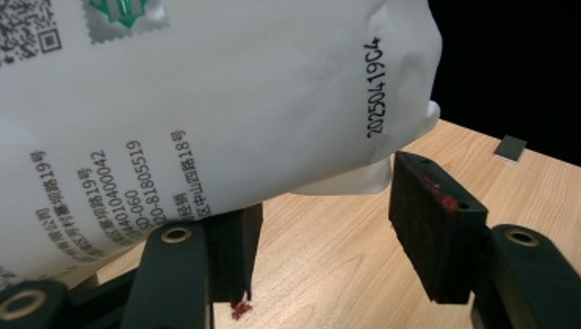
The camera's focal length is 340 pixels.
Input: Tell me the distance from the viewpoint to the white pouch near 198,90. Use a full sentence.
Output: Seen from the camera, the white pouch near 198,90 lies at a depth of 5.5 cm.
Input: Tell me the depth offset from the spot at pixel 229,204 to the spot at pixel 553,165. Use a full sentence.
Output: The camera's distance to the spot at pixel 553,165 is greater than its distance to the spot at pixel 229,204 by 24.9 cm.
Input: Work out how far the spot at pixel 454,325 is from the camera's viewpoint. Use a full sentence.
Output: The spot at pixel 454,325 appears at a camera distance of 18.0 cm.
